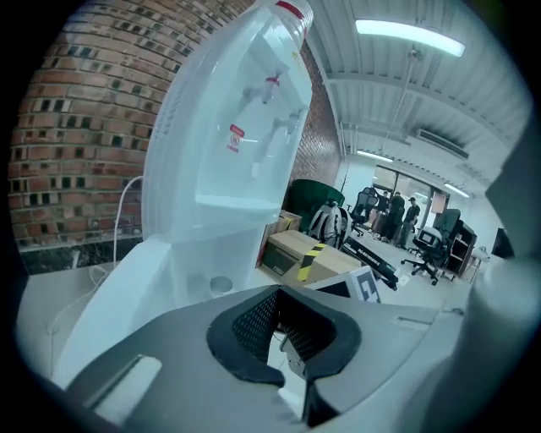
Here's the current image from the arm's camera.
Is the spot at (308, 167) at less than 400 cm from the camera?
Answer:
Yes
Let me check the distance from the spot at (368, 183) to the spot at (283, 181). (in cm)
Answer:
Around 481.4 cm
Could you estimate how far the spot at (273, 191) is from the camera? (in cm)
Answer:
Around 32.7 cm
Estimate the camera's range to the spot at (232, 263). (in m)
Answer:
Around 0.359 m
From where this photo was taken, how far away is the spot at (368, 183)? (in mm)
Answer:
Around 3728 mm
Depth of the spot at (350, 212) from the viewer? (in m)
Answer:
Around 2.765 m
